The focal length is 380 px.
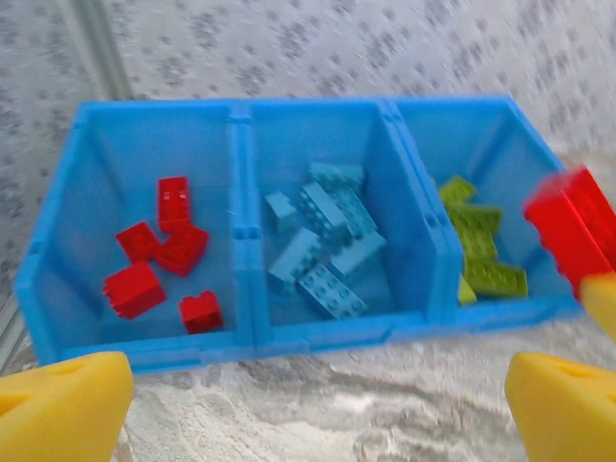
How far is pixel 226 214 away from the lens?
0.429 metres

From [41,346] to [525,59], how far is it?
0.609 m

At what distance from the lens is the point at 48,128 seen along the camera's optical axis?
438 mm

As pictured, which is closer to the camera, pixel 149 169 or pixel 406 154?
pixel 406 154

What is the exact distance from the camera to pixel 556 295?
36.5 cm

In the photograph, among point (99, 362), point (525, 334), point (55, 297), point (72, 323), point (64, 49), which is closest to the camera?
point (99, 362)

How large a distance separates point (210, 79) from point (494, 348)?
1.647ft

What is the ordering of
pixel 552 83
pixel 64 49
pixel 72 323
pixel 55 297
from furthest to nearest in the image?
pixel 552 83 → pixel 64 49 → pixel 72 323 → pixel 55 297

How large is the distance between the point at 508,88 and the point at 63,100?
588 mm

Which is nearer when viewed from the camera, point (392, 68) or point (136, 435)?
point (136, 435)

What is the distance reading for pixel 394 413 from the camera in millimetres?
320

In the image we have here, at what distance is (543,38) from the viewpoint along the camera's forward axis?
1.554ft

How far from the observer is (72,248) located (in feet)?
0.993

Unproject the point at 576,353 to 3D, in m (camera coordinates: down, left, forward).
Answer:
(0.120, -0.258, 0.366)

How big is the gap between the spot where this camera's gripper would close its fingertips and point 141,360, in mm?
242

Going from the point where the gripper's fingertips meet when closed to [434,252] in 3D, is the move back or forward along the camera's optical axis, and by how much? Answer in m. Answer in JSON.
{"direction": "forward", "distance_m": 0.197}

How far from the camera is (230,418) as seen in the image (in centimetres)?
30.8

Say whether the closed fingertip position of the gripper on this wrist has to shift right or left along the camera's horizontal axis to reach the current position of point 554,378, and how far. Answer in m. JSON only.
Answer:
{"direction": "right", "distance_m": 0.047}

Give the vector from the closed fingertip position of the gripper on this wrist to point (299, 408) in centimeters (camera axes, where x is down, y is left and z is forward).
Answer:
(11.4, 1.2, 22.4)

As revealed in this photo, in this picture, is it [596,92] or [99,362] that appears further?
[596,92]

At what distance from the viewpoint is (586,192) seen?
6.70 inches

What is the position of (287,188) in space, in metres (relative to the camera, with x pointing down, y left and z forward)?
(-0.052, 0.030, 0.454)

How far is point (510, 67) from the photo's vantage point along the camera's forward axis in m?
0.505

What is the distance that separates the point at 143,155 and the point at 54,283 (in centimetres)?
17.8

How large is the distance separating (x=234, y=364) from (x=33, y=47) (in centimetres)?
39.8

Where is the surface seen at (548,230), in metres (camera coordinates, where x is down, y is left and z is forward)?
(-0.001, -0.109, 0.173)

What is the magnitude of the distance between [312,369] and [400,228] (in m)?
0.151
